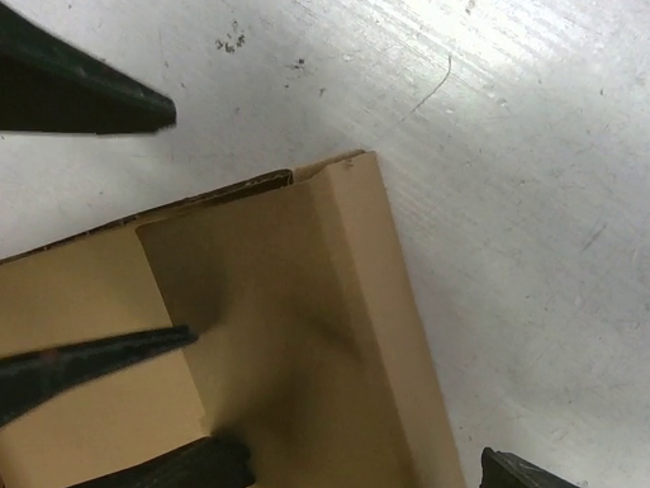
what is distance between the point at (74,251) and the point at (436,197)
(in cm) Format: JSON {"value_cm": 15.4}
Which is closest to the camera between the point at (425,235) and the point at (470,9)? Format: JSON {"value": "point at (470,9)"}
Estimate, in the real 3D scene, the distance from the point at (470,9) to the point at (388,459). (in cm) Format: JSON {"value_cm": 12.5}
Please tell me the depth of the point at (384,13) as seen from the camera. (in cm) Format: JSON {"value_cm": 15.0}
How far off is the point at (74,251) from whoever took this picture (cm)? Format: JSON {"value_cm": 21.6}
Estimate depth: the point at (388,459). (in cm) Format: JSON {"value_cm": 11.9}
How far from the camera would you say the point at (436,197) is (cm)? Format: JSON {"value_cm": 15.9}
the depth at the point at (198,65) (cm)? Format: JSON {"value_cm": 17.5}
